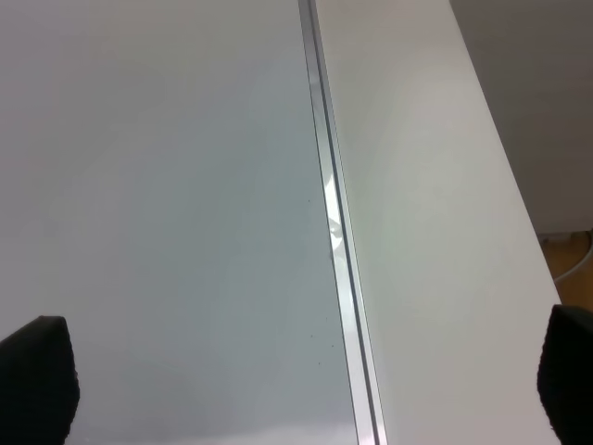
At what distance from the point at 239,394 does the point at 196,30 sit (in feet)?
1.441

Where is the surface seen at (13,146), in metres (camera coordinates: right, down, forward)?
(-0.263, -0.071, 0.527)

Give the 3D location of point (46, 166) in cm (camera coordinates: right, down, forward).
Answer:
(-22.8, -5.2, 51.7)

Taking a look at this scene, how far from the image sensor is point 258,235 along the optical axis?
1.627 feet

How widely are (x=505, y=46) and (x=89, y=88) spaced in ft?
2.266

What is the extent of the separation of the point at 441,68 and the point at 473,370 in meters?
0.382

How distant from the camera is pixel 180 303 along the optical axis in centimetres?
44.9

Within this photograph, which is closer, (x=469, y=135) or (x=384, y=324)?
(x=384, y=324)

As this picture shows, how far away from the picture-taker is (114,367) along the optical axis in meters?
0.414

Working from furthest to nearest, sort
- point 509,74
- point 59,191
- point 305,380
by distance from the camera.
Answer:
1. point 509,74
2. point 59,191
3. point 305,380

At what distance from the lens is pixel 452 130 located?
2.004ft

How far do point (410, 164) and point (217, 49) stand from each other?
0.849 ft

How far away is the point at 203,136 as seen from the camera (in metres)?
0.561

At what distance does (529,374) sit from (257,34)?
1.536 ft

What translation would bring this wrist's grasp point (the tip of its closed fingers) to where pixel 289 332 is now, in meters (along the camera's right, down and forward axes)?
(-0.010, 0.056, 0.324)

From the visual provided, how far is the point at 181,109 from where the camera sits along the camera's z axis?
22.84 inches

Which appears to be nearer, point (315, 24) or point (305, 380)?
point (305, 380)

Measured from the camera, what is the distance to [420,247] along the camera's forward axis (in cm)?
51.0

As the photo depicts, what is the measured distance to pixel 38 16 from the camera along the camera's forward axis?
2.134ft

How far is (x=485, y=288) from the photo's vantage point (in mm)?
490

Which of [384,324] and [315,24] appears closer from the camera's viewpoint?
[384,324]

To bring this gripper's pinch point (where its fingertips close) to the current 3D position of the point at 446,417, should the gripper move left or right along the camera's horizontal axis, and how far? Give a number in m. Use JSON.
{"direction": "right", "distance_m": 0.106}

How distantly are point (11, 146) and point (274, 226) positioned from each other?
10.07 inches

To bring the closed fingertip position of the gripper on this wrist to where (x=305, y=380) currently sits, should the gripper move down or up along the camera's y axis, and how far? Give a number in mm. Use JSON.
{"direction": "down", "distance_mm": 87}

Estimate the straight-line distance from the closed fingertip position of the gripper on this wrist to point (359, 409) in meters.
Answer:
0.317

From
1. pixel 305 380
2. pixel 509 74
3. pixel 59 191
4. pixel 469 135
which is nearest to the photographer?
pixel 305 380

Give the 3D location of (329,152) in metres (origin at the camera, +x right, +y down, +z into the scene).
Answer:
(0.031, -0.071, 0.567)
